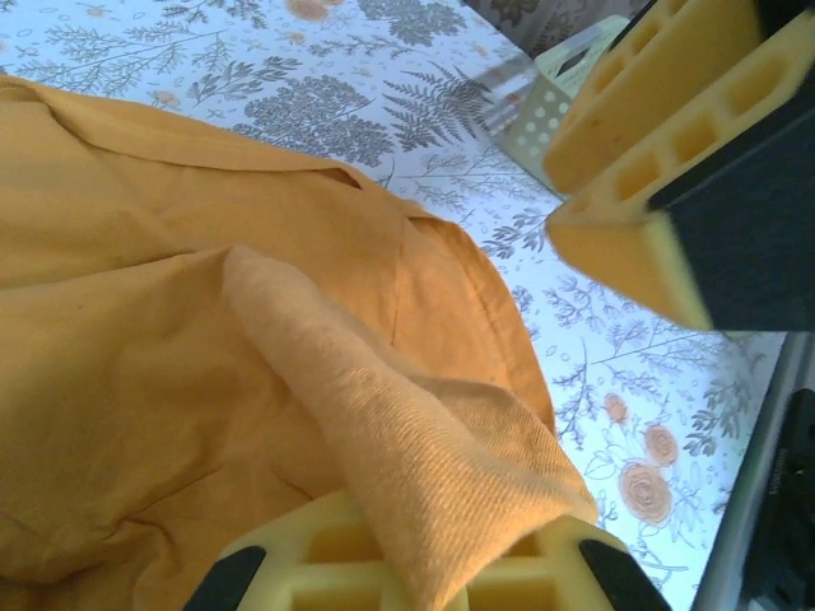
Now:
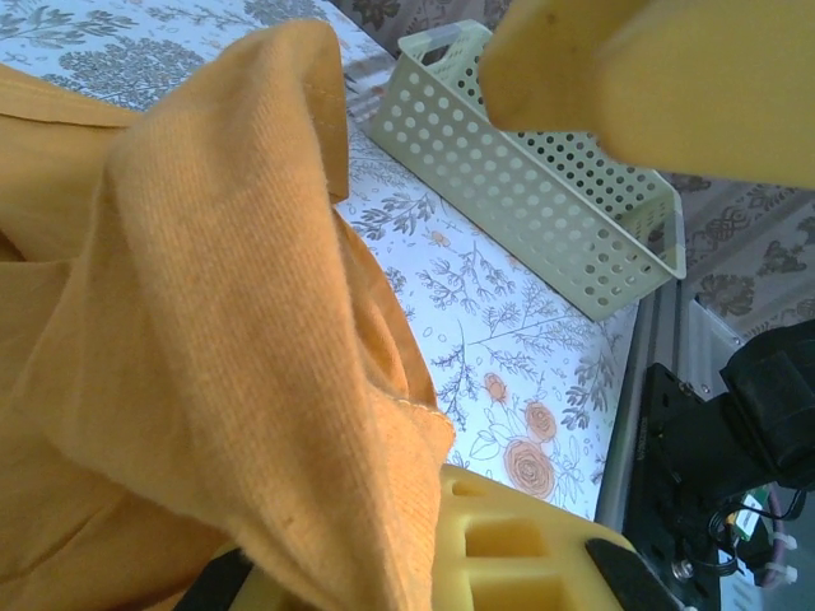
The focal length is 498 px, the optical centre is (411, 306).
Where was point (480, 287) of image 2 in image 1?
[607, 303]
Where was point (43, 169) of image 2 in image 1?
[237, 212]
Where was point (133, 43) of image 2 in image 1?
[298, 84]
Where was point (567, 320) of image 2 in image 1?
[700, 338]
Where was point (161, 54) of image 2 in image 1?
[320, 90]
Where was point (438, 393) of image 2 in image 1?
[557, 412]
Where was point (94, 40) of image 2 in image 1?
[269, 85]
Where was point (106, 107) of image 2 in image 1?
[278, 152]
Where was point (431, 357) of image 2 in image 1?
[552, 376]
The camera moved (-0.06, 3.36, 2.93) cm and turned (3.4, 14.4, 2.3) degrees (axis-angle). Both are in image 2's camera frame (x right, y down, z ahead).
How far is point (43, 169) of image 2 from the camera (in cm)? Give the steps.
Match in image 1: (237, 212)
Lens distortion: small
Corrected for the turn = (237, 212) rotated by (-3.4, -14.4, -2.3) degrees = (78, 243)
Disparity in y = 243 - 169 = 74 px
Pixels from centre = 243 - 306 = -63 px
Depth = (focal length * move down - pixels from centre * move ahead) / disparity = (498 * 3.36 - (-63) * 2.93) / 74 = (1673.28 - (-184.59)) / 74 = 1857.87 / 74 = 25.1 cm
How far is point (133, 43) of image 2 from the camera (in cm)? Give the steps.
Match in image 1: (298, 84)
Lens distortion: small
Corrected for the turn = (298, 84) rotated by (-3.4, -14.4, -2.3) degrees = (151, 107)
Disparity in y = 107 - 43 = 64 px
Pixels from centre = 107 - 306 = -199 px
Depth = (focal length * move down - pixels from centre * move ahead) / disparity = (498 * 3.36 - (-199) * 2.93) / 64 = (1673.28 - (-583.07)) / 64 = 2256.35 / 64 = 35.3 cm
